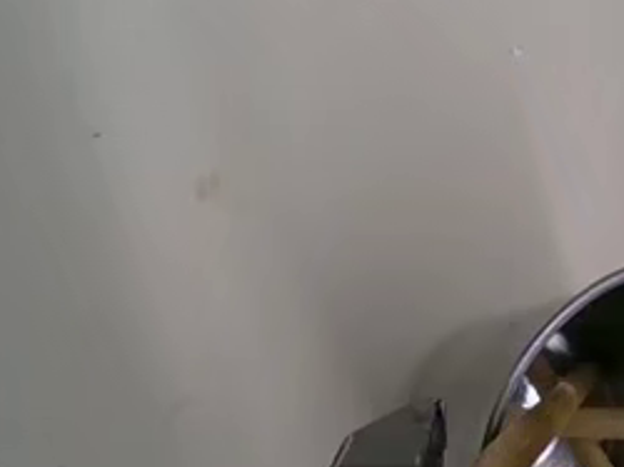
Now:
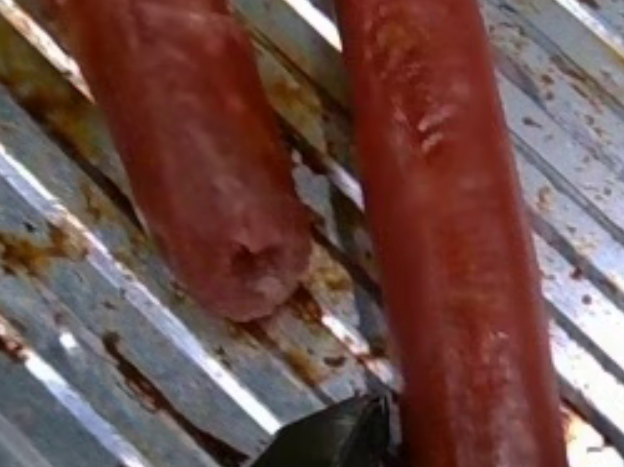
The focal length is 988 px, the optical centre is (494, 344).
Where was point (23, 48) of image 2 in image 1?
out of view
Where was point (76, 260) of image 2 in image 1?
out of view
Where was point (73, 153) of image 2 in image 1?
out of view
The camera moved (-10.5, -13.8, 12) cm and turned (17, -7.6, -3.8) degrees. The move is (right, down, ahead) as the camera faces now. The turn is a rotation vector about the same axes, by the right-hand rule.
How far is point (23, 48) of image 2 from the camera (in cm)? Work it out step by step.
Match in image 1: out of view, so can't triangulate
Estimated depth ~ 11.9 cm
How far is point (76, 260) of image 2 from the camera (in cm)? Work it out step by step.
Match in image 1: out of view, so can't triangulate
Estimated depth ~ 11.3 cm
